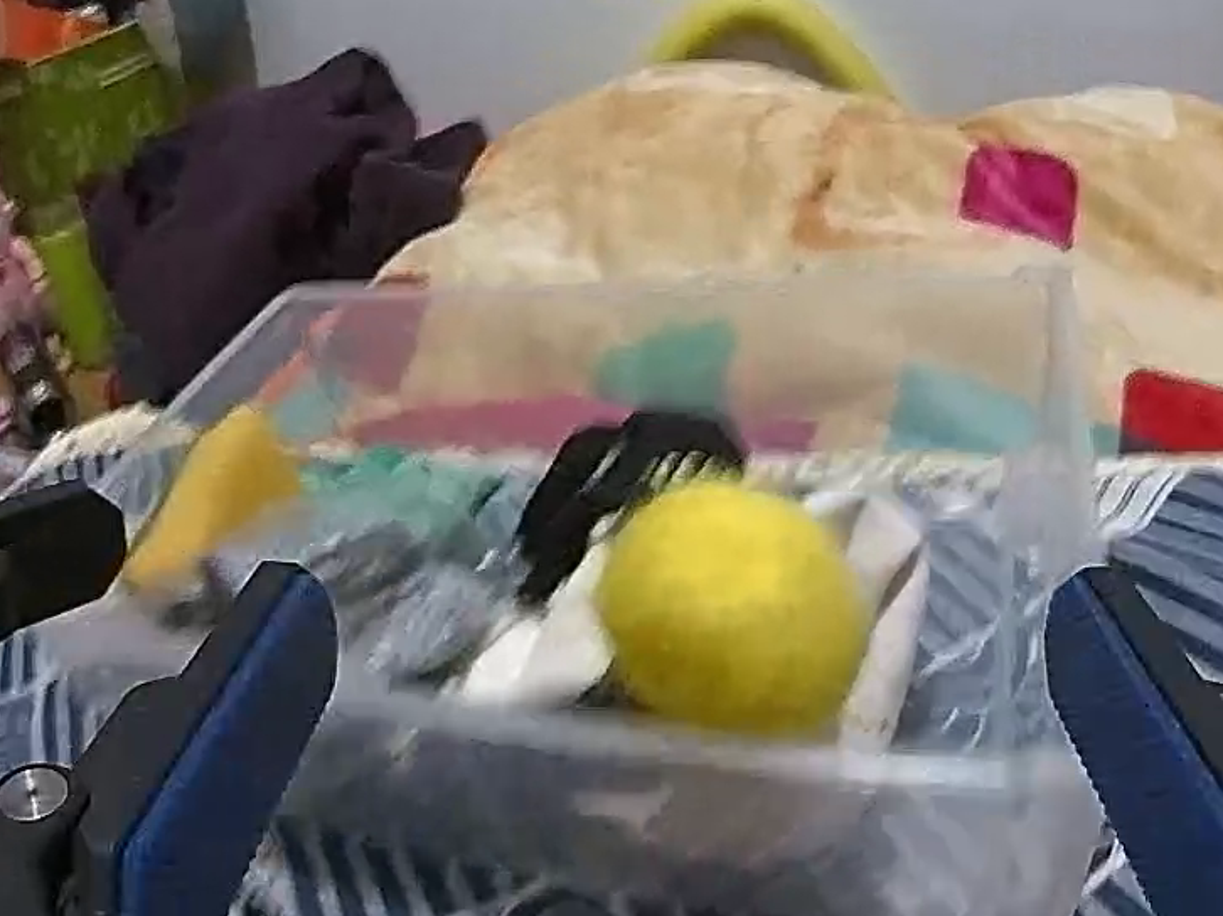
A grasp on the yellow felt ball at (728, 608) requires a jaw opening of about 5 cm.
The yellow felt ball at (728, 608) is at a depth of 16 cm.
